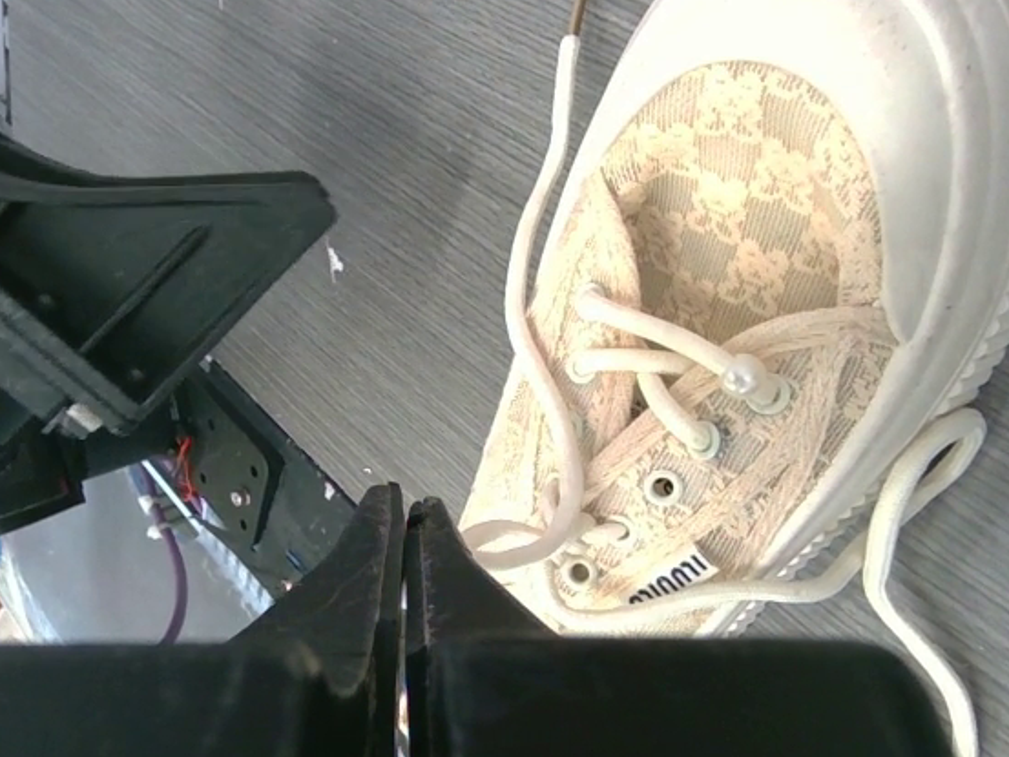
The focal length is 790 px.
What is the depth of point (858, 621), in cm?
21.2
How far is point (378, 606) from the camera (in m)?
0.09
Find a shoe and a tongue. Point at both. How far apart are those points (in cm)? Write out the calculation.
Shoe: pixel (800, 243), depth ~ 16.4 cm
Tongue: pixel (595, 256), depth ~ 18.2 cm
Difference across the image ~ 3.9 cm
Depth difference = 18.2 - 16.4 = 1.8 cm
Distance = sqrt(difference across the image**2 + depth difference**2) = sqrt(3.9**2 + 1.8**2) = 4.3 cm
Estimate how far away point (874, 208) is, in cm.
13.9
